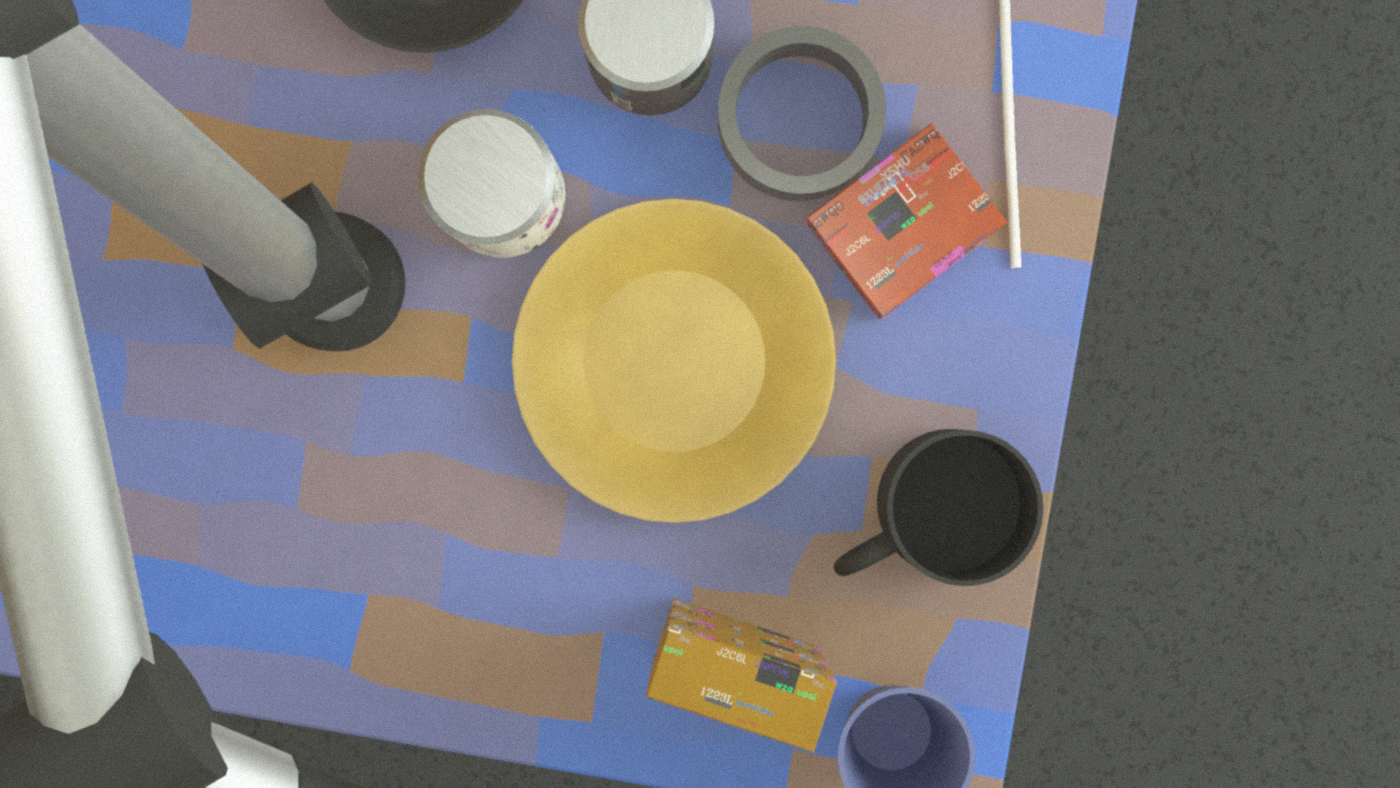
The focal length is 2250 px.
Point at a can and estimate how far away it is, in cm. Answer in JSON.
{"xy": [648, 51], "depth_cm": 121.7}
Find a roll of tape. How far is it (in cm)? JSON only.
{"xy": [828, 53], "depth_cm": 129.4}
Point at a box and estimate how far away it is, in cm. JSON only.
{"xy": [741, 675], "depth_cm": 115.0}
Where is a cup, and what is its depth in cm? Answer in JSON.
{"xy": [905, 741], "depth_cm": 132.0}
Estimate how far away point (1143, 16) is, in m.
1.986
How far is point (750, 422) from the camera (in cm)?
131.9
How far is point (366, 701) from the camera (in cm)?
132.4
